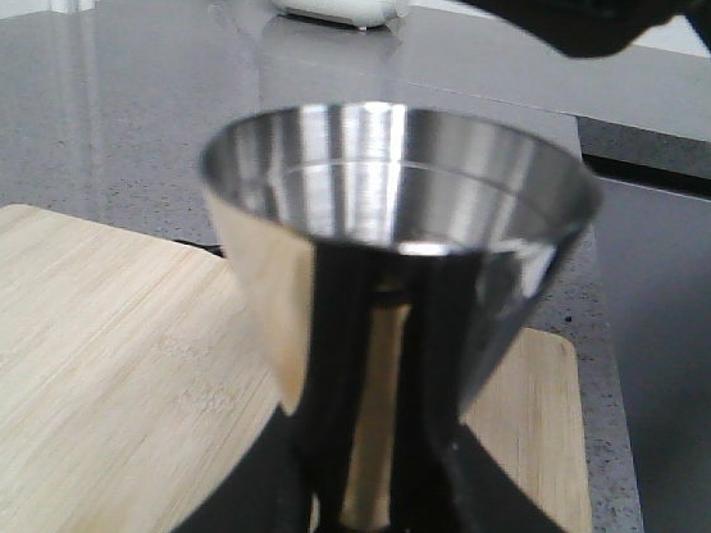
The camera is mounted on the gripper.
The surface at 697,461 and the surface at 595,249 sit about 51.9 cm from each other.
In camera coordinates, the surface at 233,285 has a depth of 28.2 cm.
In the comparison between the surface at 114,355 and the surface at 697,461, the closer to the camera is the surface at 114,355.
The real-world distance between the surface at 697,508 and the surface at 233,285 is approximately 76.0 cm.
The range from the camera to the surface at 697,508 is 79.2 cm.
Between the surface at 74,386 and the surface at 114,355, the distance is 1.9 cm.
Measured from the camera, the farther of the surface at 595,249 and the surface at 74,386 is the surface at 595,249.
